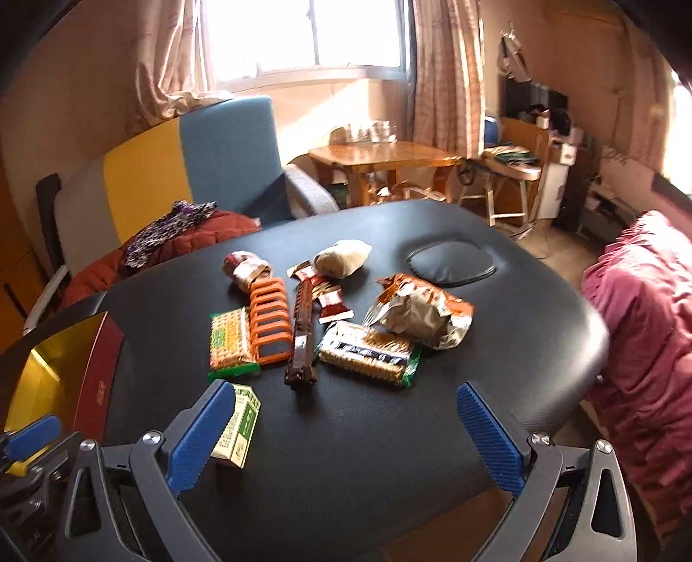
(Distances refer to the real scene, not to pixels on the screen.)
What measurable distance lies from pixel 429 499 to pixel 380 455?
2.35 inches

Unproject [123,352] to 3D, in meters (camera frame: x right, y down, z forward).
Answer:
(-0.347, 0.077, 0.305)

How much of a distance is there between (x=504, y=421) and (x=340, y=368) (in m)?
0.211

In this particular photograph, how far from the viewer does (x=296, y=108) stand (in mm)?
1047

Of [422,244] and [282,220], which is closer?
[422,244]

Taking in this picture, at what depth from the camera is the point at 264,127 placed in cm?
83.8

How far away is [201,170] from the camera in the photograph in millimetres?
818

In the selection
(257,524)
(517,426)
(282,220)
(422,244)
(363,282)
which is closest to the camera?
(517,426)

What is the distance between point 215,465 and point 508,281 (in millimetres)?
454

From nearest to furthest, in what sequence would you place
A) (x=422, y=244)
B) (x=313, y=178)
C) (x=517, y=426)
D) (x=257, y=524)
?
(x=517, y=426), (x=257, y=524), (x=422, y=244), (x=313, y=178)

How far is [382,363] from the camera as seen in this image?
0.251 metres

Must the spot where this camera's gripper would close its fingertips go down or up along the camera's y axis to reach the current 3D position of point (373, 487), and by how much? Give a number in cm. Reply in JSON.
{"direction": "down", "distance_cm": 11.4}

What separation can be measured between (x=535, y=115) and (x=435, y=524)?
2.251 m

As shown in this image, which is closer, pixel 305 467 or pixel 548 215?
pixel 305 467

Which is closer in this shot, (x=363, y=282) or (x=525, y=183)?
(x=363, y=282)

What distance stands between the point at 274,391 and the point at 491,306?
29.1cm

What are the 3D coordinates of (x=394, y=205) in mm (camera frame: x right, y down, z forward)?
(116, -232, 594)

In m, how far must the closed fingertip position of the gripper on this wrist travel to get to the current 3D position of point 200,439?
0.076

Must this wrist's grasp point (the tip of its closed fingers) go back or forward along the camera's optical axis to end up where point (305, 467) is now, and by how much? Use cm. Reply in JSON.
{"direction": "forward", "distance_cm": 6.6}

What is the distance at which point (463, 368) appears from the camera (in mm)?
256

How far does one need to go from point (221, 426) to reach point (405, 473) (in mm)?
163

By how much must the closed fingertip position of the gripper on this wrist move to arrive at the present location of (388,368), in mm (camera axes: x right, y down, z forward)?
(40, 25, 115)

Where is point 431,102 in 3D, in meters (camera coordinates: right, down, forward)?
(0.465, -1.087, 1.077)

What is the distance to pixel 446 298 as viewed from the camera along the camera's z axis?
0.285 metres

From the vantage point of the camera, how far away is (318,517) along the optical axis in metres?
0.161

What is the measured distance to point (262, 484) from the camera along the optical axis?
0.602 feet

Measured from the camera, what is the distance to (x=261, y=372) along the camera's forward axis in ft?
0.909
